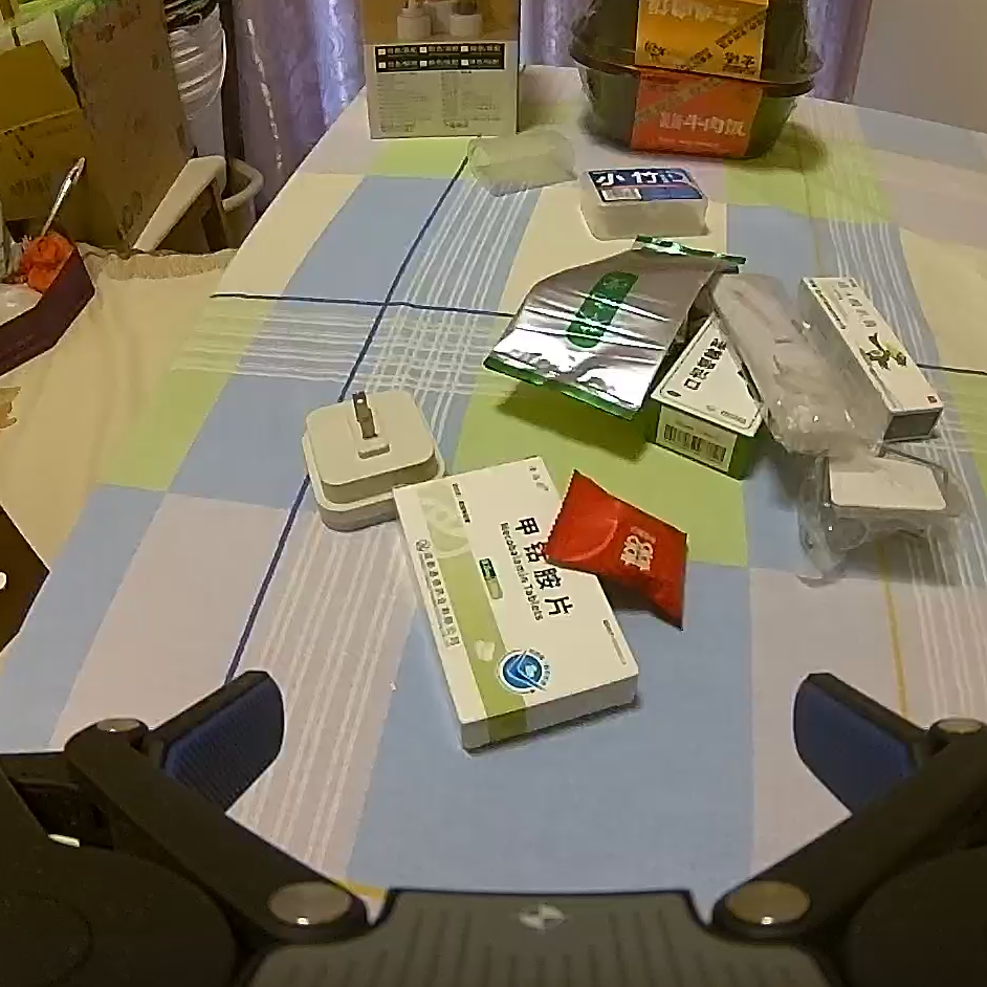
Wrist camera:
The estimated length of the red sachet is 0.061 m.
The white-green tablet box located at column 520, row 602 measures 0.067 m across.
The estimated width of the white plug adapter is 0.062 m.
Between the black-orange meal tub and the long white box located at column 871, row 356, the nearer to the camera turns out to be the long white box.
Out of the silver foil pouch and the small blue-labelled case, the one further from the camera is the small blue-labelled case.
